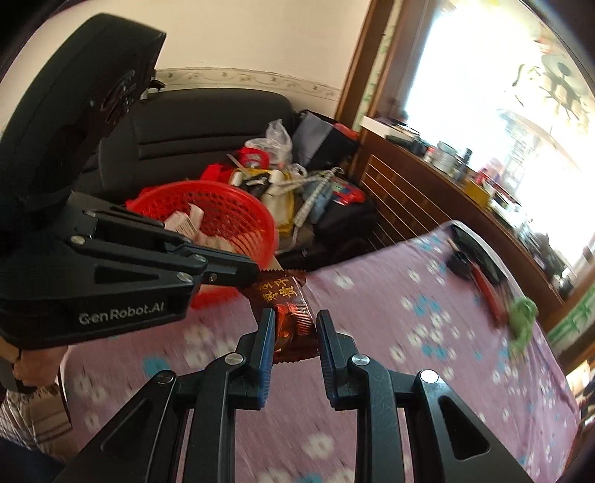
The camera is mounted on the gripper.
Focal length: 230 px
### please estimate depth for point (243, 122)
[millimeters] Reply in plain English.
The distance between the lens and point (243, 122) is 951 millimeters.

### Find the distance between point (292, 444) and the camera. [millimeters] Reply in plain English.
In camera coordinates, point (292, 444) has a depth of 143 millimeters.

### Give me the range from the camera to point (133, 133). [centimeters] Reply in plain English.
Seen from the camera, point (133, 133) lies at a depth of 70.1 centimeters.

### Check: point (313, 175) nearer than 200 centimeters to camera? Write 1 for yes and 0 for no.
1

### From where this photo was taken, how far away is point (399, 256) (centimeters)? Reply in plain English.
The distance from the camera to point (399, 256) is 35.9 centimeters.

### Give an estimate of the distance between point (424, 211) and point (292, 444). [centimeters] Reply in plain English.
The direct distance between point (424, 211) and point (292, 444) works out to 88.8 centimeters.

